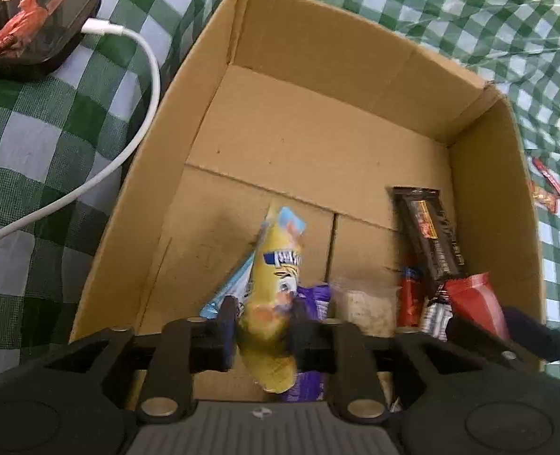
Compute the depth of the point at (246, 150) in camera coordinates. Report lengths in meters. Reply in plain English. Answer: The point at (246, 150) lies at roughly 0.304 m from the camera.
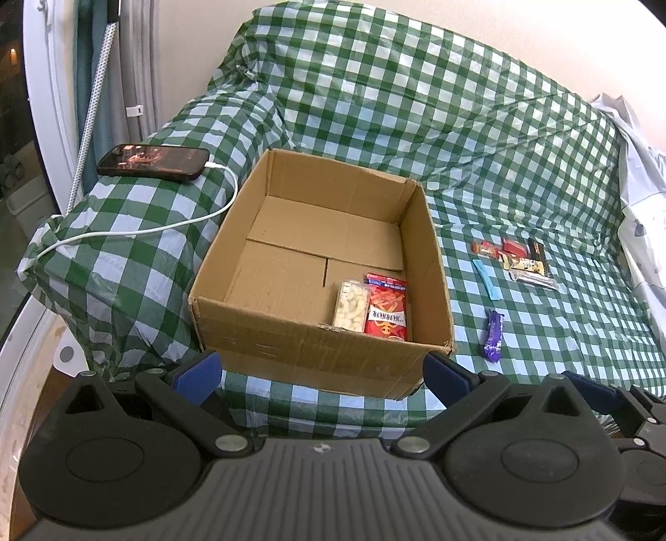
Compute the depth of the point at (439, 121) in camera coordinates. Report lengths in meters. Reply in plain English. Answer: The point at (439, 121) lies at roughly 0.694 m from the camera.
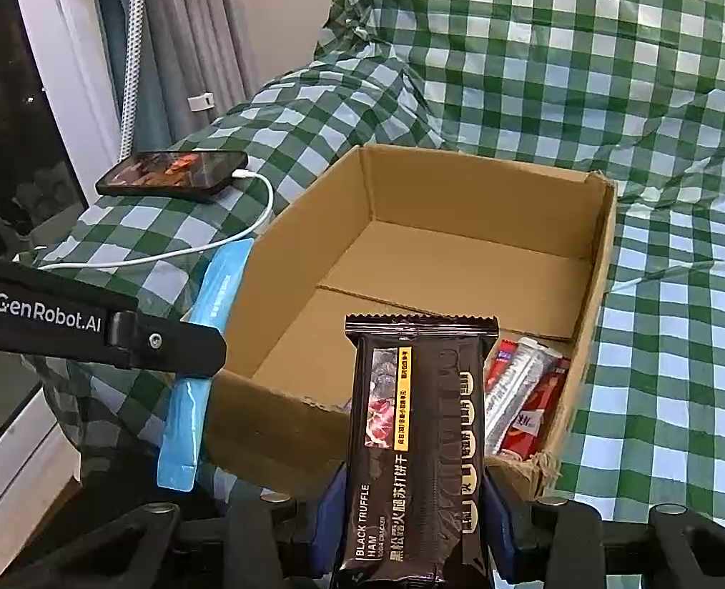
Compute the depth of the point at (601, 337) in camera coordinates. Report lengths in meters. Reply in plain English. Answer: The point at (601, 337) lies at roughly 0.486 m from the camera.
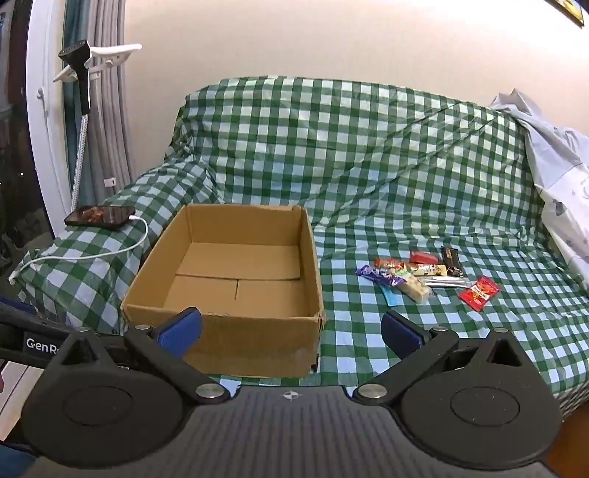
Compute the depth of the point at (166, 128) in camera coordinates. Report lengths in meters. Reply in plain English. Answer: The point at (166, 128) lies at roughly 0.966 m from the camera.
